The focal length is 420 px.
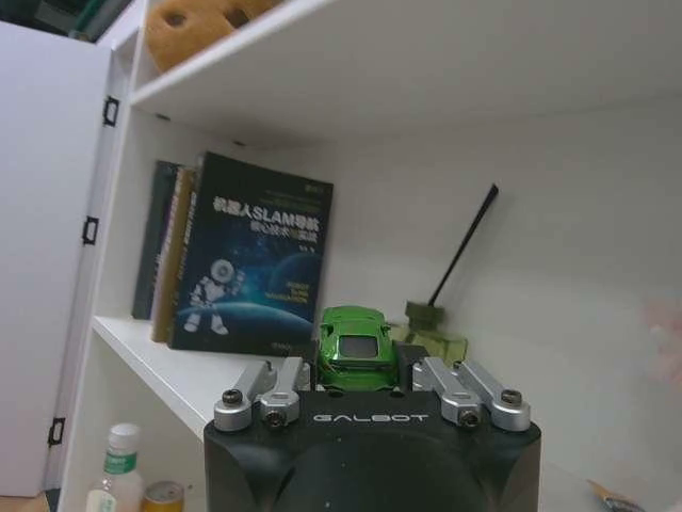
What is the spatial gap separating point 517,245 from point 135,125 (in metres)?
0.582

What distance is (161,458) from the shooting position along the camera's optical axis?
73.7 cm

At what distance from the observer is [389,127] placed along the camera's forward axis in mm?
520

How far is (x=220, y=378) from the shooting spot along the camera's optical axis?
1.477ft

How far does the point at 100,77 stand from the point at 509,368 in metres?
2.069

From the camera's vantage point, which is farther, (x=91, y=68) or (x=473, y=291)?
(x=91, y=68)

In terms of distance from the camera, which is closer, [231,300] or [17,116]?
[231,300]

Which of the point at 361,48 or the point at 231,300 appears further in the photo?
the point at 231,300

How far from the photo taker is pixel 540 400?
0.379m

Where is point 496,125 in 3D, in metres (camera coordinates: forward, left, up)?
(0.442, -0.170, 0.143)

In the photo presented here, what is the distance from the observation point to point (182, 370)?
0.456 m

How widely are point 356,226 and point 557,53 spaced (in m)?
0.326

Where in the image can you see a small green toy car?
(357, 347)

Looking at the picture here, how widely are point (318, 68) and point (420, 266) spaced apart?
24.4cm

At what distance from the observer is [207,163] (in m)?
0.541

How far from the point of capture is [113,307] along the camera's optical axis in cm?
65.7

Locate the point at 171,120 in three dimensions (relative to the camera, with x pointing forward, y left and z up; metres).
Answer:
(0.681, 0.271, 0.230)

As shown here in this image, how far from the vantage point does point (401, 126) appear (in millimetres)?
508
